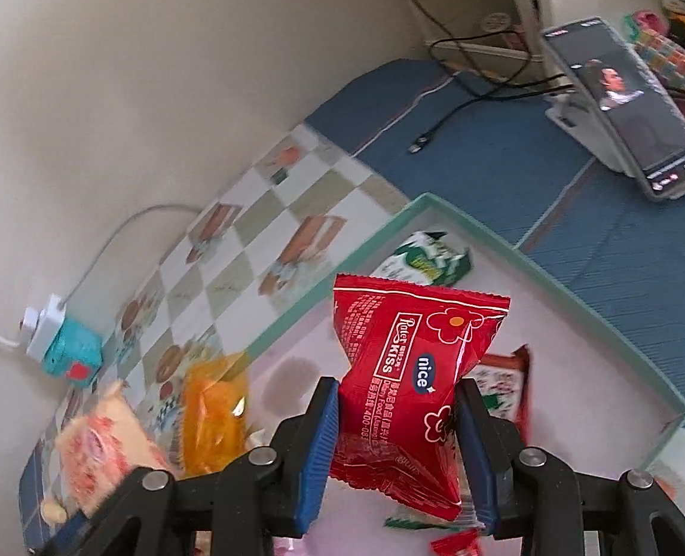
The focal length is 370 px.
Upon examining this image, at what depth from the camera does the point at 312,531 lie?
20.2 centimetres

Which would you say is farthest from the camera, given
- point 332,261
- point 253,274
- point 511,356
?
point 253,274

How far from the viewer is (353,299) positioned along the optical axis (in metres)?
0.149

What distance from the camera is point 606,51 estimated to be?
19.3 cm

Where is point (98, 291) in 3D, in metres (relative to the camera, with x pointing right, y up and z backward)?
(-0.392, -0.018, -0.492)

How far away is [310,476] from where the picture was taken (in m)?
0.077

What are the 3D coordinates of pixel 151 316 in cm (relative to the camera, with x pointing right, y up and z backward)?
(-26.2, -4.9, -45.2)

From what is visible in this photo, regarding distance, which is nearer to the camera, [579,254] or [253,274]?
[579,254]

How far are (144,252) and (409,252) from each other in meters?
0.437

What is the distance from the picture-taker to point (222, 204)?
1.571ft

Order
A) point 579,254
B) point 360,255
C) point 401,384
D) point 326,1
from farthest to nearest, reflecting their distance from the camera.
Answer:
point 326,1, point 360,255, point 579,254, point 401,384

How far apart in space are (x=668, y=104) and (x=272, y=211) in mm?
409

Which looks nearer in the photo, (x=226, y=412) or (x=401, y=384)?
(x=401, y=384)

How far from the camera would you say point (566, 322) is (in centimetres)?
18.9

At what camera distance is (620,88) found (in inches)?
7.47

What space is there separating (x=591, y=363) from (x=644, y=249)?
9.2 centimetres

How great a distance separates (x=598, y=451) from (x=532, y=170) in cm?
21.9

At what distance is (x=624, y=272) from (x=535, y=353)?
0.084 meters

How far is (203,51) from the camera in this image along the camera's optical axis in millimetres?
391

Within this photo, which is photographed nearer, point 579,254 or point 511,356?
point 511,356

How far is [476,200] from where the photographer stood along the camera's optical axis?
0.277m

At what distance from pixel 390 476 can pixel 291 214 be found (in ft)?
1.041

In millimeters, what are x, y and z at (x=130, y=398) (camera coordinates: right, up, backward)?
(-272, -146, -391)
